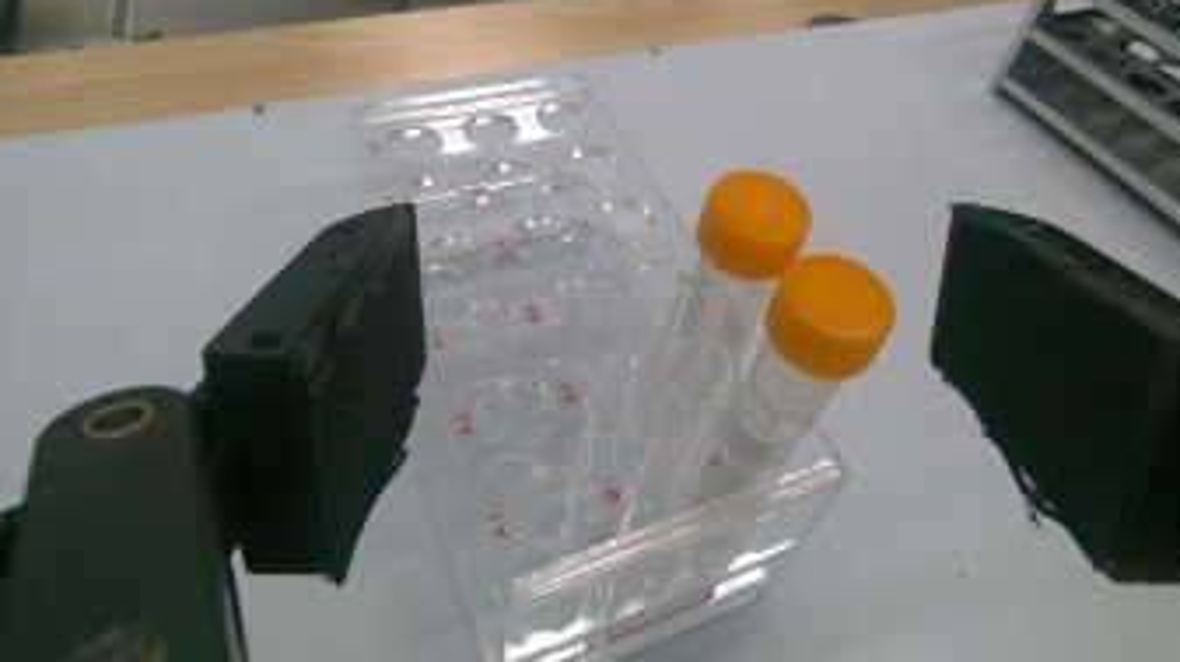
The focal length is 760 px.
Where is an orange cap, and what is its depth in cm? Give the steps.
Pixel: (754, 215)
Opposite edges: (728, 272), (777, 175)
Apparent span = sqrt((777 - 728)**2 + (272 - 175)**2) = 109 px
Real span ~ 2.2 cm
Distance from the camera = focal length * real span / apparent span = 760 * 2.2 / 109 = 15.3 cm
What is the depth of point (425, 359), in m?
0.096
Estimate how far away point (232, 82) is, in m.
0.385
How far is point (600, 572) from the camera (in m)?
0.148
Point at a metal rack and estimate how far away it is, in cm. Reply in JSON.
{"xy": [1178, 85], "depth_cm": 35.1}
